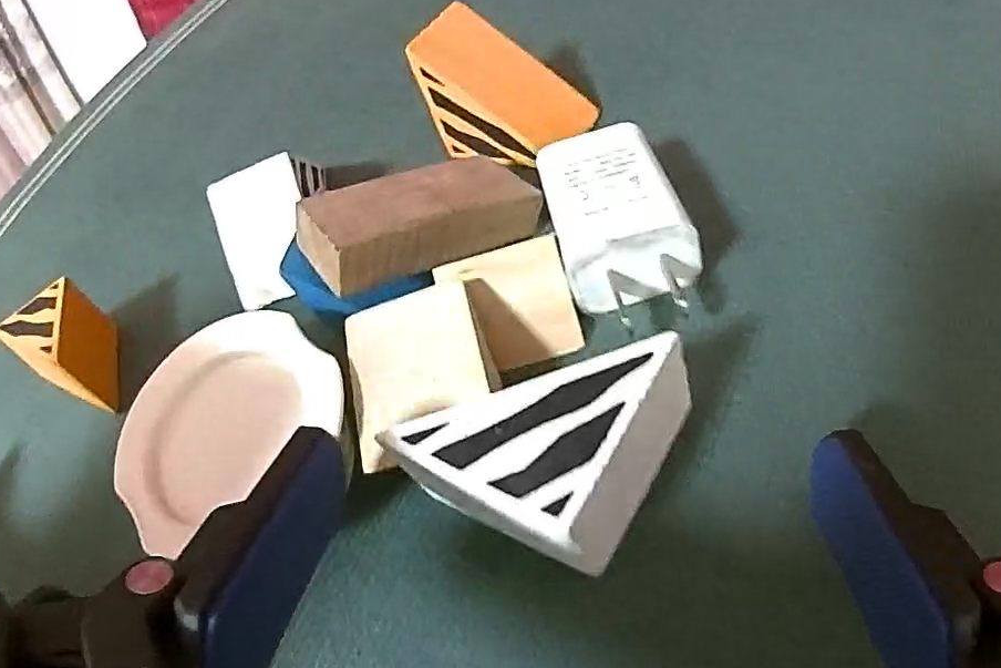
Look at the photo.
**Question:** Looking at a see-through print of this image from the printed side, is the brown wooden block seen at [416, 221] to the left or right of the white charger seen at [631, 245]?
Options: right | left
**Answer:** left

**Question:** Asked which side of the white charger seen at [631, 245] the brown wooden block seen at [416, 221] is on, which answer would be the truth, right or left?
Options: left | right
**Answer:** left

